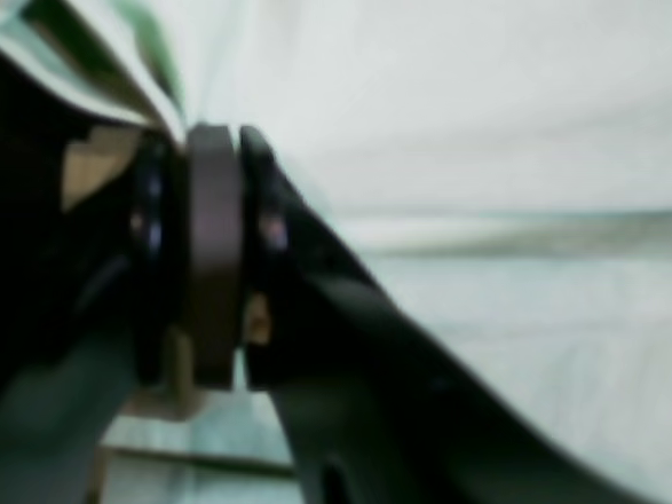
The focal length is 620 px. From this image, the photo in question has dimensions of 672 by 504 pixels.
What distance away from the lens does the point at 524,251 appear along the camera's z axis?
0.142 metres

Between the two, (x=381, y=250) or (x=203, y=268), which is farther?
(x=381, y=250)

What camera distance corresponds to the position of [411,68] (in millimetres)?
130

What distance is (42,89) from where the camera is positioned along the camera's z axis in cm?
13.1

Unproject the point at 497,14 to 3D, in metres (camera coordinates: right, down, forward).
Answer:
(0.031, -0.048, 0.130)

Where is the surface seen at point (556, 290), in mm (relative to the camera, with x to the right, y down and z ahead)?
(45, 8, 147)

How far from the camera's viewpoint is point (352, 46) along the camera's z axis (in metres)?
0.126

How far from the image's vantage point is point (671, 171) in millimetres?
140

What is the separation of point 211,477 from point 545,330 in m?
0.082

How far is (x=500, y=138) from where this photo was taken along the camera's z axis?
13.6cm

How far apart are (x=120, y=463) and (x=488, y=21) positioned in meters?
0.126

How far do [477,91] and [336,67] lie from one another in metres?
0.029

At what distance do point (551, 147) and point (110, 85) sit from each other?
89mm

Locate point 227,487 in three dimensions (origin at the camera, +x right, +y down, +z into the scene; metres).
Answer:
(-0.026, 0.055, 0.148)

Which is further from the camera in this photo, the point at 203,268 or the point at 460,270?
the point at 460,270

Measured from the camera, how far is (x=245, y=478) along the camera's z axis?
0.149m

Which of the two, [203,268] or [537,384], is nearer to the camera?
[203,268]

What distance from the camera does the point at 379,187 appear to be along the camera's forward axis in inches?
5.17

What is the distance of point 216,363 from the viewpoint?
3.92 inches

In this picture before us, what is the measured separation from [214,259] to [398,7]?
2.67 inches

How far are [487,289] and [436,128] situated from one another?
36 millimetres
